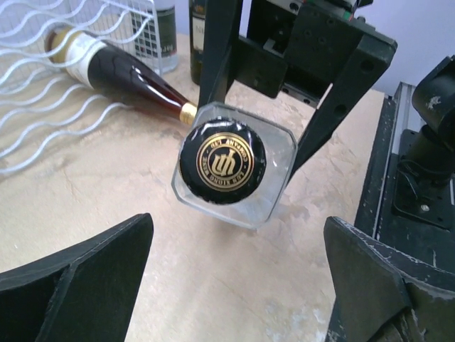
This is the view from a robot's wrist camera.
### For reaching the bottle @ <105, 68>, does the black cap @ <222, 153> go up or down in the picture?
up

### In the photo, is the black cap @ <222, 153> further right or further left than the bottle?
right

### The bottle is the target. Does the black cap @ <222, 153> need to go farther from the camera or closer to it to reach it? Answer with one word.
farther

